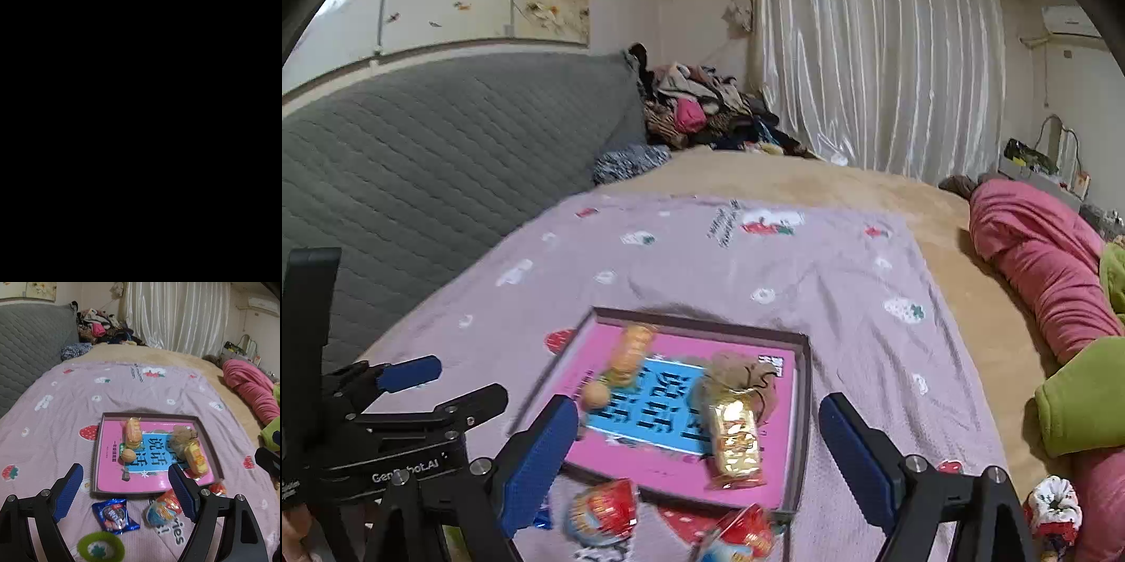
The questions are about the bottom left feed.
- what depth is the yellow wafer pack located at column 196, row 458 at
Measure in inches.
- 11.0 inches.
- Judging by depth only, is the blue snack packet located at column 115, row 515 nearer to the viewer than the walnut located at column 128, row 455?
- Yes.
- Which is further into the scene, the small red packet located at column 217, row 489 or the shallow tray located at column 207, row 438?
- The shallow tray.
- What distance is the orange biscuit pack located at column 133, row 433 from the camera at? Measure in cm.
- 33.0 centimetres.
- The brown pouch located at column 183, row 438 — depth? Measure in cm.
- 32.2 centimetres.
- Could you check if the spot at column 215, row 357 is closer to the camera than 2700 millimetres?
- Yes.
